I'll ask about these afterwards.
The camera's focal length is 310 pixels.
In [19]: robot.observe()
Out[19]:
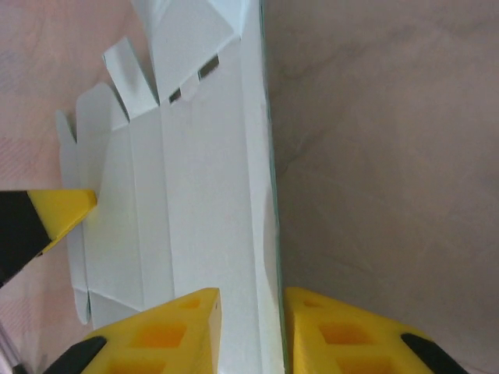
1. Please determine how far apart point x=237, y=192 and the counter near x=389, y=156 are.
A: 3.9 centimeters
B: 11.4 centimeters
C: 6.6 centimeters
C
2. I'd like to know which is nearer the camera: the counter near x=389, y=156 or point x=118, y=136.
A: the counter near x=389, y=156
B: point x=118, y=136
A
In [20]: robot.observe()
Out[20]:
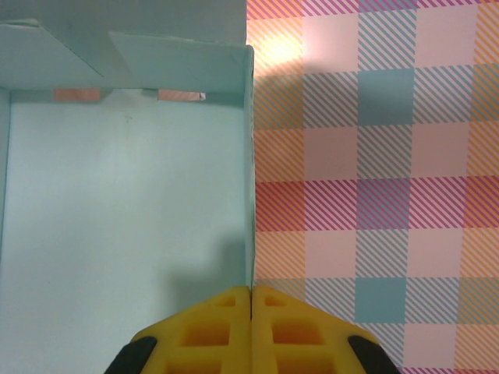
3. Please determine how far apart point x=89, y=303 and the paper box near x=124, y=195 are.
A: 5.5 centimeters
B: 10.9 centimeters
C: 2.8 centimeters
A
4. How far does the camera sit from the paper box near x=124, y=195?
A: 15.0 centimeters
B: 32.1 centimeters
A
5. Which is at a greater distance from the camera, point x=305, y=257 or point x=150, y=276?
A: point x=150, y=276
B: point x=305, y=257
B
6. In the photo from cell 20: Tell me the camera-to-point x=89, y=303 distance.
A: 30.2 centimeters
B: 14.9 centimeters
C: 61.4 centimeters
B
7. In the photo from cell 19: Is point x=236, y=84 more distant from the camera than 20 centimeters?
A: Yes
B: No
B
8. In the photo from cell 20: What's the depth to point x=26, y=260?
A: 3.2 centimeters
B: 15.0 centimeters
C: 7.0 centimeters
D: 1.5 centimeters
B
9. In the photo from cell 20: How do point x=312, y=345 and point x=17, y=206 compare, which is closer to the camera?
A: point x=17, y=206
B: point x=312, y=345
B
